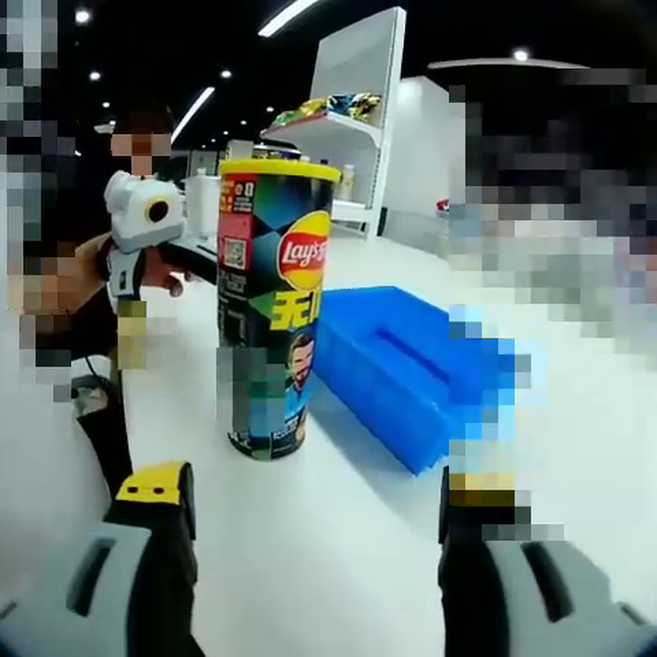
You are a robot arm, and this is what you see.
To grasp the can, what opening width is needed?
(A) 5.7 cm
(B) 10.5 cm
A
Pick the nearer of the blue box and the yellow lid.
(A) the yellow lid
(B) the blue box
A
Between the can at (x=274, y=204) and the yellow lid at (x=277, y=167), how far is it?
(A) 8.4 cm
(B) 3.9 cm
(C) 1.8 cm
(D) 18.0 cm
C
